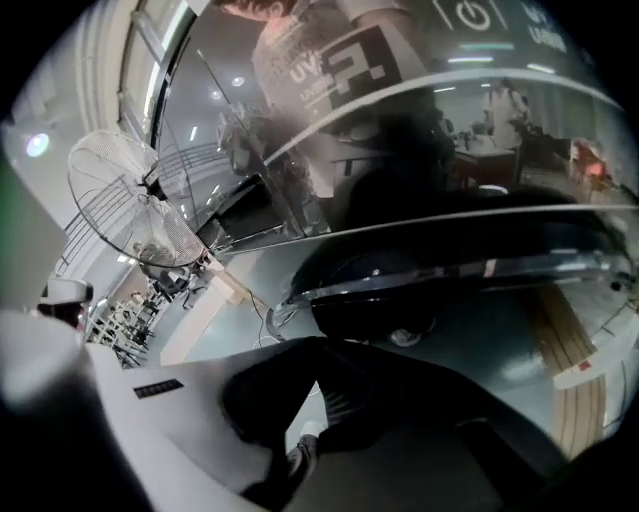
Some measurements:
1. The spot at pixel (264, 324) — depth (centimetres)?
104.4 centimetres.
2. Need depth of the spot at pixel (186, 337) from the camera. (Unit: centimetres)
141.5 centimetres.
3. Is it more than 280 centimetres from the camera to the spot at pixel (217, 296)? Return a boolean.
False
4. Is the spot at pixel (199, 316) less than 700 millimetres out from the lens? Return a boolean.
False
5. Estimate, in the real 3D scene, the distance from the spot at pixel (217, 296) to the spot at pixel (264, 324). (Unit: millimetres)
1185 millimetres.
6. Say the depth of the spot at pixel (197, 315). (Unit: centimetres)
167.6 centimetres.
